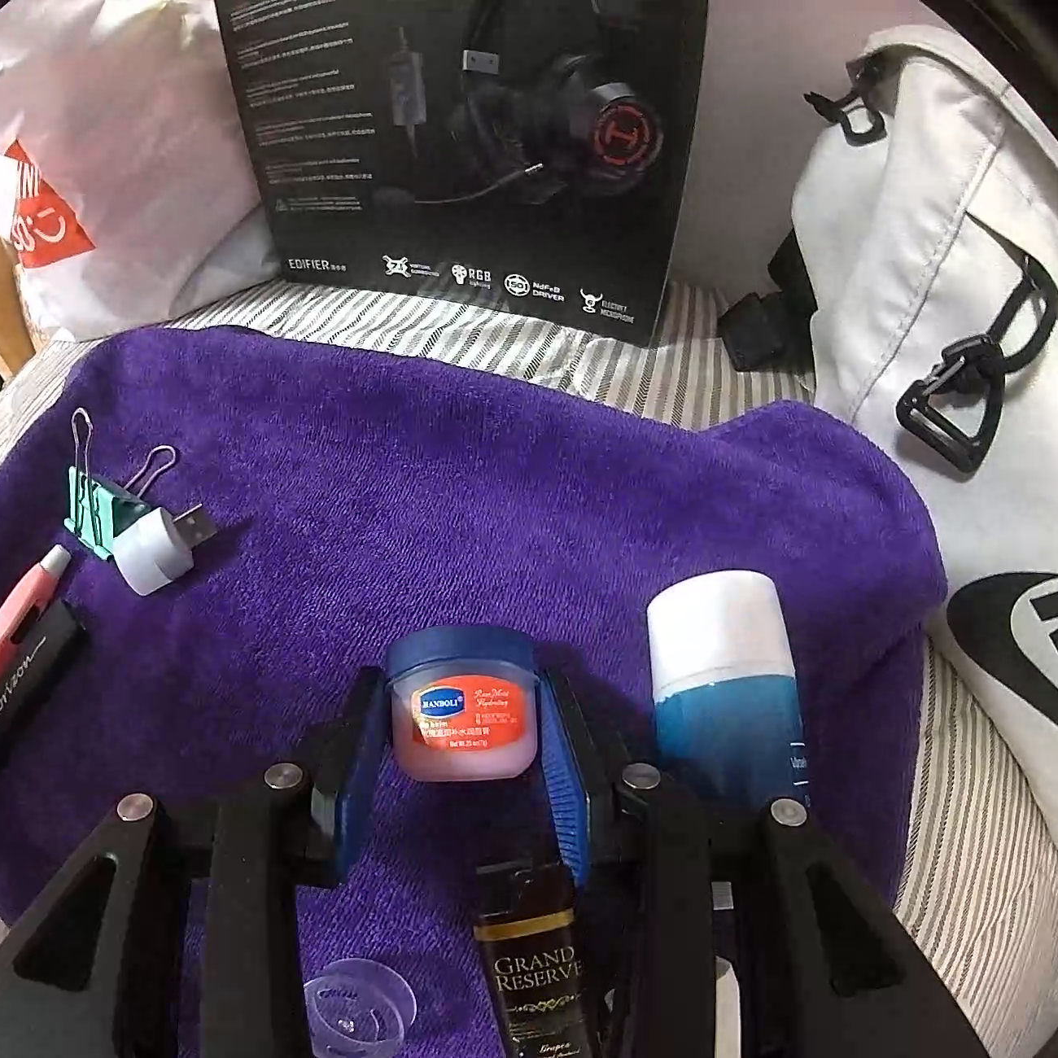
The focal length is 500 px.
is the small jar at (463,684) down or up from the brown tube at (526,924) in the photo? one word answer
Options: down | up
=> up
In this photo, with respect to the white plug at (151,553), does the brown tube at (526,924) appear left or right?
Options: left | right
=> right
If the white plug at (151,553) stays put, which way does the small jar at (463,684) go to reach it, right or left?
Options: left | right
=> left
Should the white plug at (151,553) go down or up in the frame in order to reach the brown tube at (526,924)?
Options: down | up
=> down
